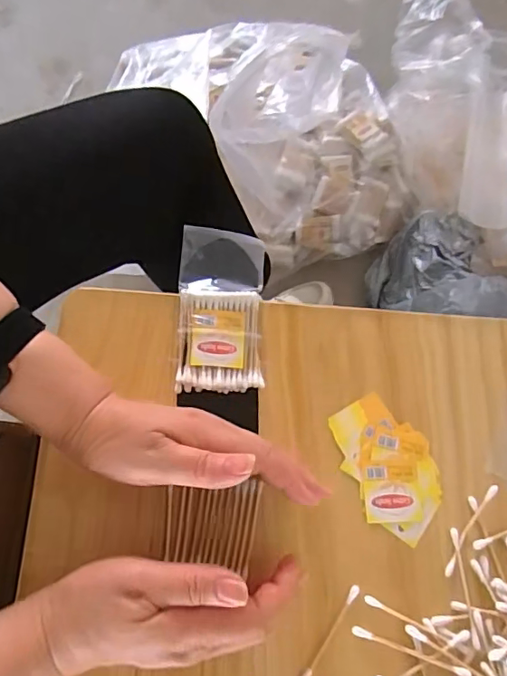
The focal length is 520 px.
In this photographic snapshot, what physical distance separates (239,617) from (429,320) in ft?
0.84

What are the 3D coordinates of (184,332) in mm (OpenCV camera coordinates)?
(-54, -6, 392)

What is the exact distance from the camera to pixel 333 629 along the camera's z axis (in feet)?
1.19

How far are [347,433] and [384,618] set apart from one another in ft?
0.40

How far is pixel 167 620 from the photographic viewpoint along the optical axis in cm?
28.4

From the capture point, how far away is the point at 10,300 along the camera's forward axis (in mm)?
314

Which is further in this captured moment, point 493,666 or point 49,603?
point 493,666

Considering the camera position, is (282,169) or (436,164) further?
(436,164)

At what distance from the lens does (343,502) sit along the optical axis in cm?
38.3

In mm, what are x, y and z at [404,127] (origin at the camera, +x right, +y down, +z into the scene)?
(280, -401, 976)

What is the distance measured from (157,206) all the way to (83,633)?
38.9cm

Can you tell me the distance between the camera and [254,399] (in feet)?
1.29

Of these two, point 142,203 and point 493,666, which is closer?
point 493,666

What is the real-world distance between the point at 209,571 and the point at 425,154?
911mm

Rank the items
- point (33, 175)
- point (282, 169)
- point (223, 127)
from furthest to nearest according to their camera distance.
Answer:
point (282, 169) > point (223, 127) > point (33, 175)

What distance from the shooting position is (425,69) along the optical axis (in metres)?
0.93

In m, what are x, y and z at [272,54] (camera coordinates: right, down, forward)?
(0.020, -0.305, 0.541)

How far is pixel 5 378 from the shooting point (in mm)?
297

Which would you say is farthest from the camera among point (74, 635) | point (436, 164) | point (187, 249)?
point (436, 164)

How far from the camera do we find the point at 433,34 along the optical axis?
99.3 cm

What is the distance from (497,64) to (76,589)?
116.5 cm

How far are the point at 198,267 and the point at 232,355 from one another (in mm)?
79

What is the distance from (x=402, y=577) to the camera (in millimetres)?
374
